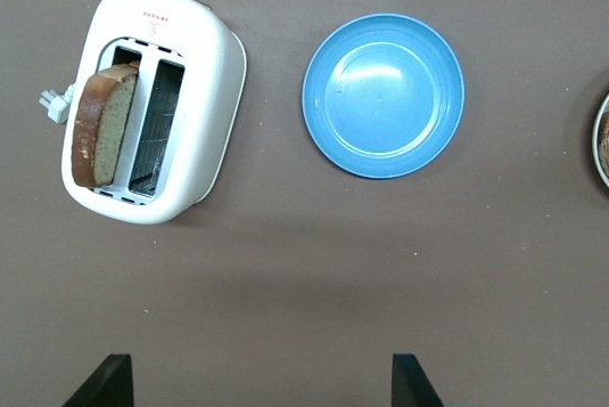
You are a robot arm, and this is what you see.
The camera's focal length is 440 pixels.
Operator: Looking at a transparency of this image from the side where it reads correctly, is the toaster to the right or left?
Robot: Left
Operator: Which half of the photo, left or right, would you crop off to get rid of the toaster?
Robot: Left
